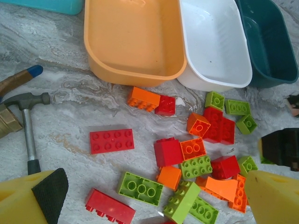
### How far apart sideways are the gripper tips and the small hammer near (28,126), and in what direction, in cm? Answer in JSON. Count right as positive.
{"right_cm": -16.5}

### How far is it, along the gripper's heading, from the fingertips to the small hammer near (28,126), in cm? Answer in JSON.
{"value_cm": 13.6}

